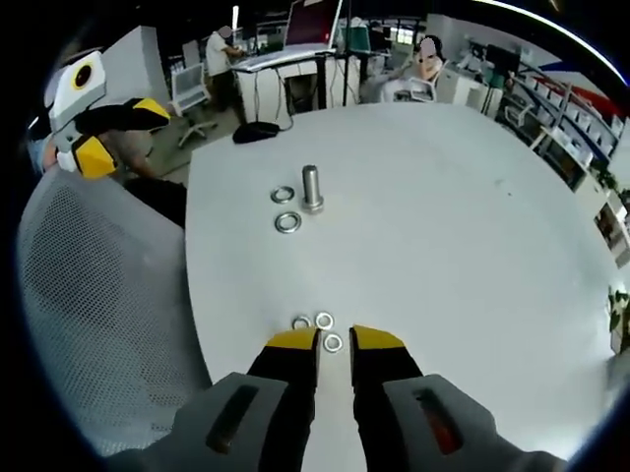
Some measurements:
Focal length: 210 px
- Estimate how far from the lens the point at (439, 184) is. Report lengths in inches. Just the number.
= 13
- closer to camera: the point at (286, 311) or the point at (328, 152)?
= point at (286, 311)
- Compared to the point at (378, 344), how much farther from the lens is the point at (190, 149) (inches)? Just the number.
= 70
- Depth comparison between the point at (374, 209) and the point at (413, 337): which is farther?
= point at (374, 209)
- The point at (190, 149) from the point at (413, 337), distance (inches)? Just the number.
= 102
